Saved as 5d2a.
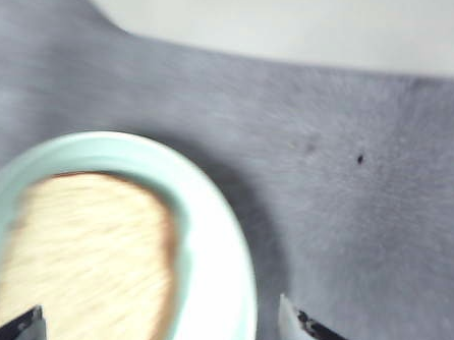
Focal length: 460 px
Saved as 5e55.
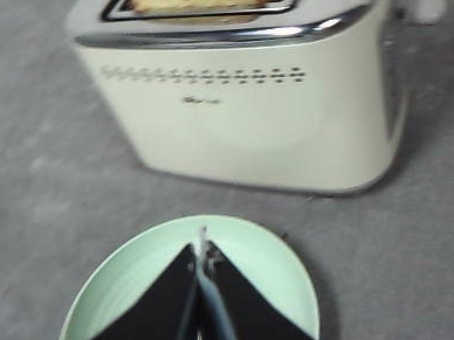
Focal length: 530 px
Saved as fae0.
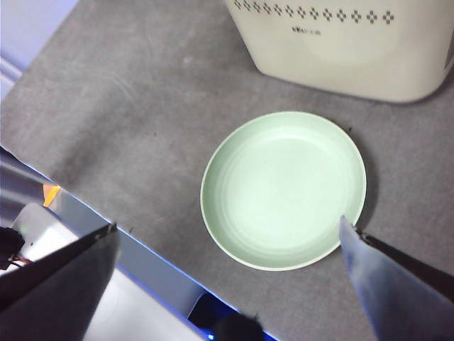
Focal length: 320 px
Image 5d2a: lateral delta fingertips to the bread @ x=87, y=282 0.044 m to the left.
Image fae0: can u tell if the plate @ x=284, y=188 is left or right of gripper Right.
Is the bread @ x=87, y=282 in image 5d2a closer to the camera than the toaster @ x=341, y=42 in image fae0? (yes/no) Yes.
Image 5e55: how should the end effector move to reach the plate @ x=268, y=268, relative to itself 0.054 m to the right / 0.162 m down / 0.240 m forward.
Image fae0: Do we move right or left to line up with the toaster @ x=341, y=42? Right.
